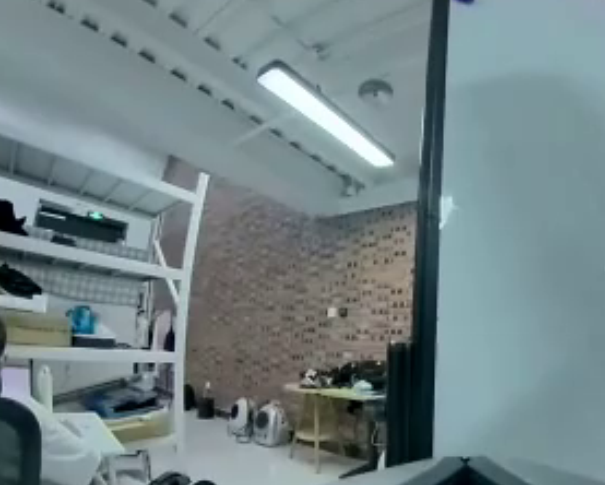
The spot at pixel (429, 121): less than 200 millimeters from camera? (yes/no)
no
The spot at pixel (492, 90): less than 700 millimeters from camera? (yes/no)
yes
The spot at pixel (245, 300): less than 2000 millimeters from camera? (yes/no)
no
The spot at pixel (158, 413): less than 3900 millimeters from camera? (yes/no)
yes
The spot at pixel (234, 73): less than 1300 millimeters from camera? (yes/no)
no
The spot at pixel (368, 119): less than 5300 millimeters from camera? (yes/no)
yes
